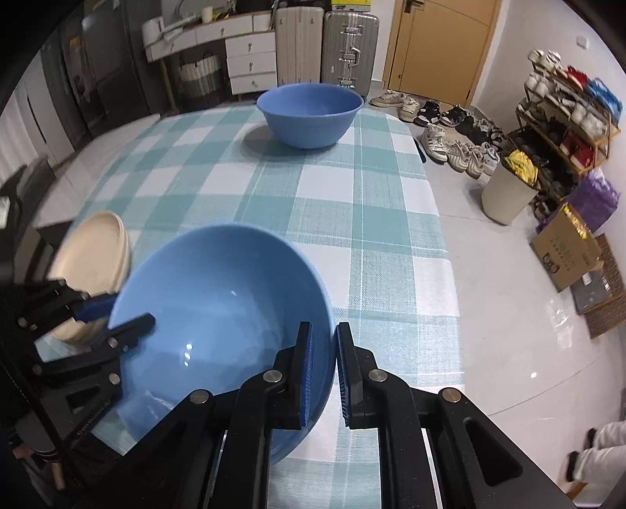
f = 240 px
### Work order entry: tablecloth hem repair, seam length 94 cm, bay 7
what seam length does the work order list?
94 cm

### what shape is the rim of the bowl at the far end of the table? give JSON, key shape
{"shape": "round"}

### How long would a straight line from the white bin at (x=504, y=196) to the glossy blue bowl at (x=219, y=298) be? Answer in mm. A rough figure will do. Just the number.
1108

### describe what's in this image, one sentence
A black gripper holds the rim of a blue bowl over a table with a checked cloth, with another blue bowl farther back and suitcases, shoes and a shoe rack around the room.

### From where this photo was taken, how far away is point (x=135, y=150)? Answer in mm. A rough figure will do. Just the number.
382

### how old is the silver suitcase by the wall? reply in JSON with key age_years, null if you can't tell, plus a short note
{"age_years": null, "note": "can't tell age from a photo"}

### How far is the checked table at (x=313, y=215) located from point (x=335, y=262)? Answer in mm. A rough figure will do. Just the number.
71

